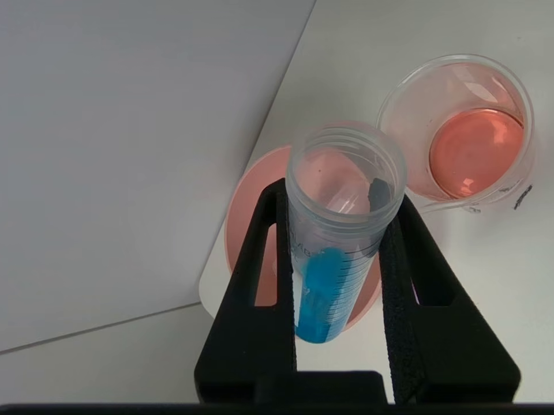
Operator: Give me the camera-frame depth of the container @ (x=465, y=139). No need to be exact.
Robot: 11 inches
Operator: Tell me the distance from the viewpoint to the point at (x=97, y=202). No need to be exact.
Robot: 12 inches
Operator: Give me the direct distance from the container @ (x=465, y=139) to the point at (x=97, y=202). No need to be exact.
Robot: 12 inches
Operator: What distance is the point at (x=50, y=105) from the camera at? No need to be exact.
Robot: 10 inches
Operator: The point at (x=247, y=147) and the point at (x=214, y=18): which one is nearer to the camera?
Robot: the point at (x=214, y=18)
